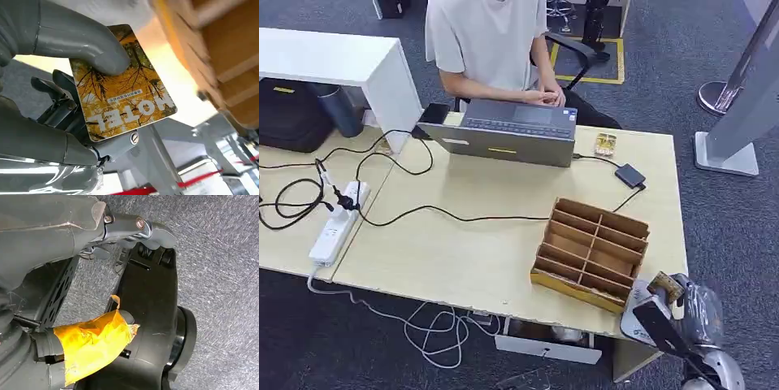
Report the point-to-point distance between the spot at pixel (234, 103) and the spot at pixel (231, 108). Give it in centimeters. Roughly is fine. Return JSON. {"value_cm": 2}
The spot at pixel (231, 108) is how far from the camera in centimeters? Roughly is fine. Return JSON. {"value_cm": 16}
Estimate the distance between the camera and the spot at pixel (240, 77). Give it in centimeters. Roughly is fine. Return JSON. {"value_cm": 14}
